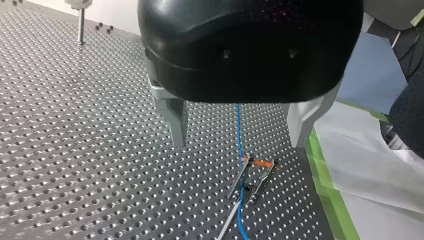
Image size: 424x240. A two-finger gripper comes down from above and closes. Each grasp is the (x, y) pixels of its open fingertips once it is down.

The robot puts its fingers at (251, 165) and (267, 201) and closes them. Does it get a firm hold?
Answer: Yes

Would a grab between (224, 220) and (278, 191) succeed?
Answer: No

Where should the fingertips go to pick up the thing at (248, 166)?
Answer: [[220, 178], [281, 181]]

